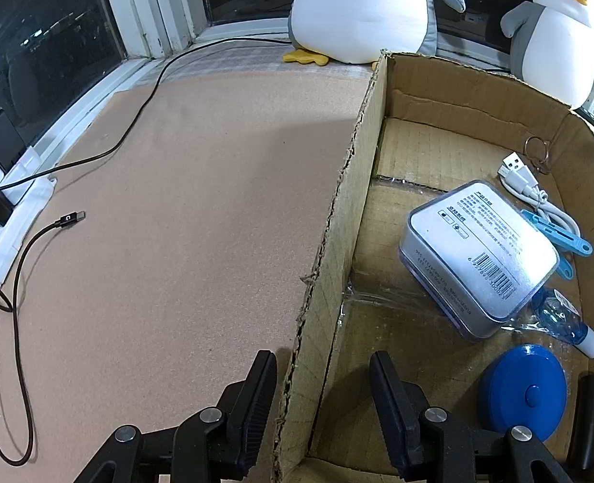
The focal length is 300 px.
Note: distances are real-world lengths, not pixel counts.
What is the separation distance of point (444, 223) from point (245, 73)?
0.296 metres

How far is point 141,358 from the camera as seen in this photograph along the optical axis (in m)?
0.138

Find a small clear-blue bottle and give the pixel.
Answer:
(562,321)

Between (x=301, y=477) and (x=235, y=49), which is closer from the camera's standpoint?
(x=301, y=477)

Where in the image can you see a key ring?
[538,150]

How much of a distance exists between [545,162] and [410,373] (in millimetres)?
221

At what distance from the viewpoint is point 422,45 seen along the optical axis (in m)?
0.272

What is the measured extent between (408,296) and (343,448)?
0.259ft

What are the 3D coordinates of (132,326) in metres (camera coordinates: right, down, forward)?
(-0.097, 0.046, 0.149)

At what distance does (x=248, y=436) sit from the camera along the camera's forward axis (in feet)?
0.226

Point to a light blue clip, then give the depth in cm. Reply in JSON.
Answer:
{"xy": [562, 236], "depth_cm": 12.2}

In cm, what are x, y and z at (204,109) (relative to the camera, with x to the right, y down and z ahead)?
(-9.4, -13.4, 26.8)

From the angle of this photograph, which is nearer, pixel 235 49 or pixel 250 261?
pixel 250 261

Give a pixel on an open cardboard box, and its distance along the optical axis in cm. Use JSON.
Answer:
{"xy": [466, 73], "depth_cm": 17.1}

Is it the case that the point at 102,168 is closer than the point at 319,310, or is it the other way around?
the point at 319,310

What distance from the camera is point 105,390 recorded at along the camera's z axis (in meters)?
0.128

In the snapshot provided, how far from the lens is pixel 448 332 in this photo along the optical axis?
123mm

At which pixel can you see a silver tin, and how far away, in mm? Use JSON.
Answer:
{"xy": [480, 256], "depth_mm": 116}

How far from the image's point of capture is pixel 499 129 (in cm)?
19.0

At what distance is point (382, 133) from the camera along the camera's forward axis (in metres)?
0.209

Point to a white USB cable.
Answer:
[533,188]

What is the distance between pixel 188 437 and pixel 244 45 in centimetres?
49.3

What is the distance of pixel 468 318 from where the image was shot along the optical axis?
0.110 metres
